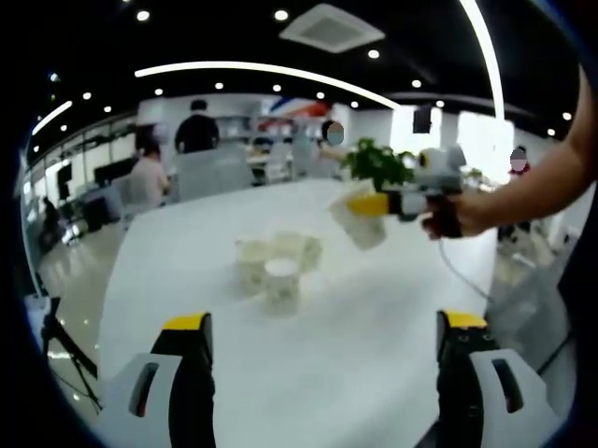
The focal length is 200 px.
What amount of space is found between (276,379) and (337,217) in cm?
23.7

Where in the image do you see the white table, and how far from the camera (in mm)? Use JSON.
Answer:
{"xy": [308, 346], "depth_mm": 259}

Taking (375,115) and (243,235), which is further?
(375,115)

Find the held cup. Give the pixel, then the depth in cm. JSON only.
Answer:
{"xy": [359, 220], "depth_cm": 25.8}

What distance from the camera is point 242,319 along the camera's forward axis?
0.294 m

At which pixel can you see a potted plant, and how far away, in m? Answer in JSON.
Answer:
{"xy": [378, 163], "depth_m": 0.729}

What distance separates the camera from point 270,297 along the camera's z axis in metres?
0.306

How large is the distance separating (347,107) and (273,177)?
5.110 meters

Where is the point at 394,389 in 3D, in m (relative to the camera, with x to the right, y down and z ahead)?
(0.101, 0.213, 0.186)

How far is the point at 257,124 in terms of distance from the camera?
15.096 feet

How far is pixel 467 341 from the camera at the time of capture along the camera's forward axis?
64mm

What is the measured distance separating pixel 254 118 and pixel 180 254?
205.80 inches

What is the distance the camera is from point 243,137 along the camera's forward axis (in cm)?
448.1

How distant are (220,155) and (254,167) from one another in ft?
5.705

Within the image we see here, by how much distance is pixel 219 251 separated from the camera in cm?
48.3

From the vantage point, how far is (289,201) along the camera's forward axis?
898 millimetres

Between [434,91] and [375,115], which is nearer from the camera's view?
[434,91]

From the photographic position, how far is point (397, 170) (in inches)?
29.83

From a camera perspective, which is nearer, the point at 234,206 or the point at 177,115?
the point at 234,206

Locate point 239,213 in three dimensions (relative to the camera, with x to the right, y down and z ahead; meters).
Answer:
(-0.313, -0.064, 0.744)
